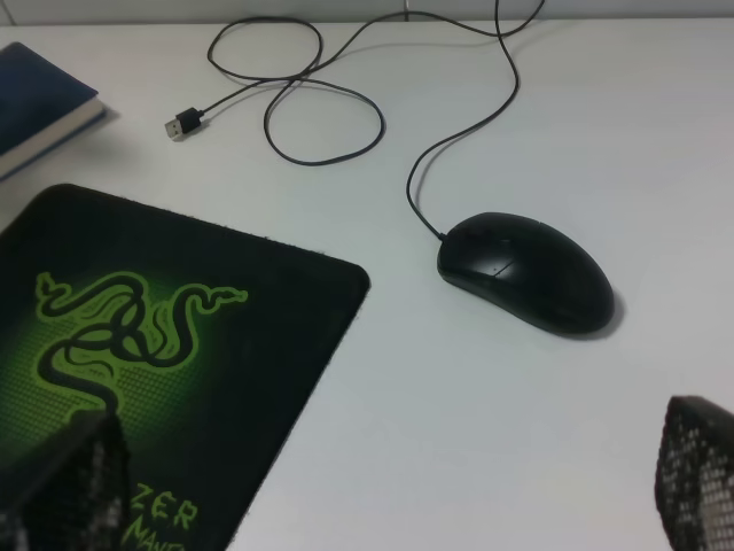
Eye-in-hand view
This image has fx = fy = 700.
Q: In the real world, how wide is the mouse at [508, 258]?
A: Best guess: 5.9 centimetres.
